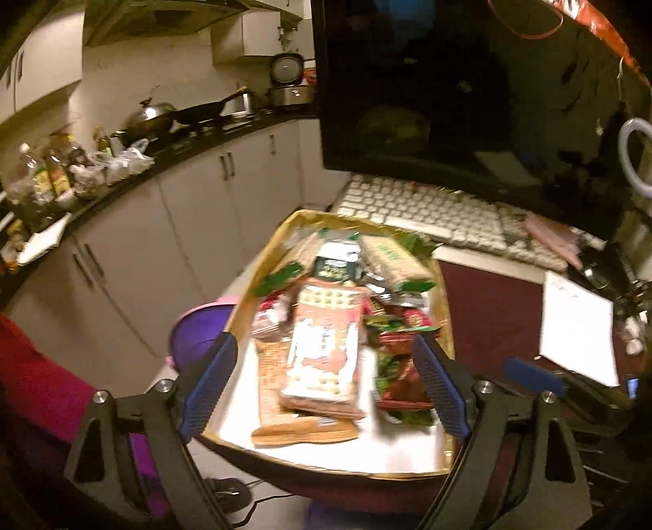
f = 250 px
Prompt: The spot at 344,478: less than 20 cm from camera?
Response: yes

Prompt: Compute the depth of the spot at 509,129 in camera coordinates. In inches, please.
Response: That's 11.3 in.

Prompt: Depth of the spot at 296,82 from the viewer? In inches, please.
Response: Approximately 53.2 in.

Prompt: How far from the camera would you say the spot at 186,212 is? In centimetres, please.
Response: Depth: 87.2 cm.

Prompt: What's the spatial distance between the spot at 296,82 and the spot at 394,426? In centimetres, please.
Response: Best guess: 183.5 cm.

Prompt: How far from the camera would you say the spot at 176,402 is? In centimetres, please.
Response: 6.3 cm.

